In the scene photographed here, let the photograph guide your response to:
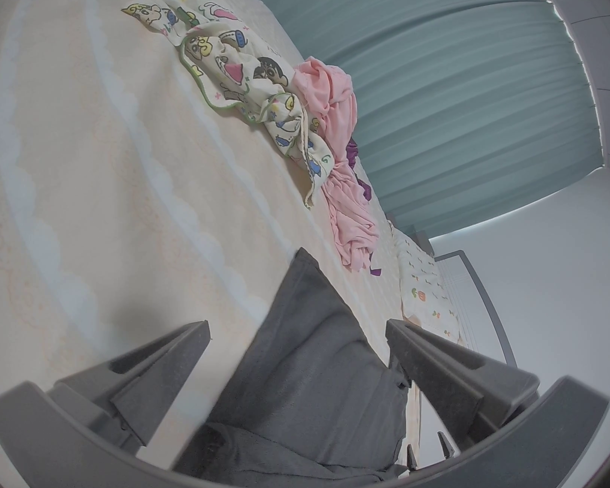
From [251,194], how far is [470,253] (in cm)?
154.4

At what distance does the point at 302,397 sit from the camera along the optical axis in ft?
0.432

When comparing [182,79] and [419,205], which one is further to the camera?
[419,205]

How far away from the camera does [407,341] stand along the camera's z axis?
7.4 centimetres

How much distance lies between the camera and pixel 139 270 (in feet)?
0.263

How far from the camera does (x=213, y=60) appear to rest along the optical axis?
0.429ft

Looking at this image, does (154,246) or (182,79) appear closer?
(154,246)

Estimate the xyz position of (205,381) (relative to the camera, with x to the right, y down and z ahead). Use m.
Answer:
(-0.056, 0.081, 0.092)

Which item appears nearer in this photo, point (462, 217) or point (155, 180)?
point (155, 180)

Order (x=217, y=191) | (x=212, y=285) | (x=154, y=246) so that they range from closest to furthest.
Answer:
(x=154, y=246) → (x=212, y=285) → (x=217, y=191)

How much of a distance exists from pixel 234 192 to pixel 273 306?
10.1 centimetres

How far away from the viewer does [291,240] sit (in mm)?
209

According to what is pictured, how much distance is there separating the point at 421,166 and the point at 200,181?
157.1 centimetres

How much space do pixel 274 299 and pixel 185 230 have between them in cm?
9.0

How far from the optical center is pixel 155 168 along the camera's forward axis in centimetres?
9.7

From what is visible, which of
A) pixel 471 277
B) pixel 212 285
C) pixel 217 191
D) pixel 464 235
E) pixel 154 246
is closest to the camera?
pixel 154 246

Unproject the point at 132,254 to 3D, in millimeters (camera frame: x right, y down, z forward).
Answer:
(-88, 7, 78)

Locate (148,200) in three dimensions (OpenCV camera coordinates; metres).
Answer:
(-0.091, -0.024, 0.091)

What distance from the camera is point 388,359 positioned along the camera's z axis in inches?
16.21

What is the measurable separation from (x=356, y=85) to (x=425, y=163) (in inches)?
29.66

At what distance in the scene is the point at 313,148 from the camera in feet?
0.891

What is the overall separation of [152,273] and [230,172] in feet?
0.351

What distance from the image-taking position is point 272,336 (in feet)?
0.461
